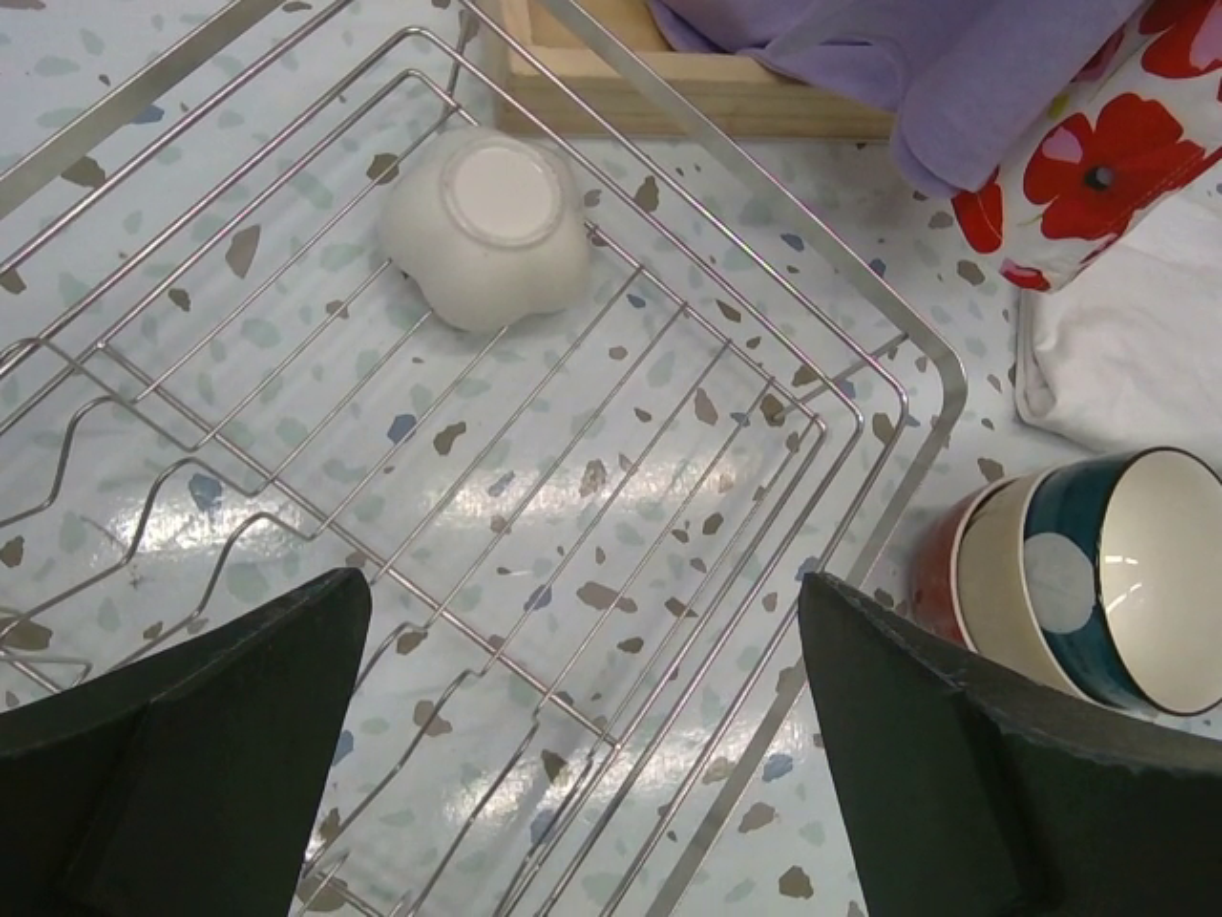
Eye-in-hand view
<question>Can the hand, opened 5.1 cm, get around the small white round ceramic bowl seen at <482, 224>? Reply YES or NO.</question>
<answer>NO</answer>
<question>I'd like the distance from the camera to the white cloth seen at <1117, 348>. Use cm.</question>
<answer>46.3 cm</answer>
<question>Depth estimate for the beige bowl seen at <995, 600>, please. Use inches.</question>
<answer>13.0 in</answer>
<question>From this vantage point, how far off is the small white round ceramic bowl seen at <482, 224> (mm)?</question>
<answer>314 mm</answer>
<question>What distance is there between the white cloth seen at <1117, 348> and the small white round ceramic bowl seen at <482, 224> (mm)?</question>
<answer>400 mm</answer>
